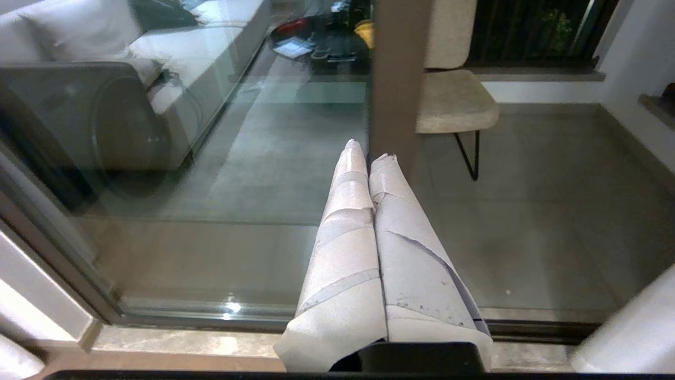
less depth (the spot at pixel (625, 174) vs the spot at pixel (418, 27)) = The spot at pixel (418, 27).
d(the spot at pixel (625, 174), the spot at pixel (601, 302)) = 0.81m.
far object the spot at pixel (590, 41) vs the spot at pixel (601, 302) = The spot at pixel (590, 41).
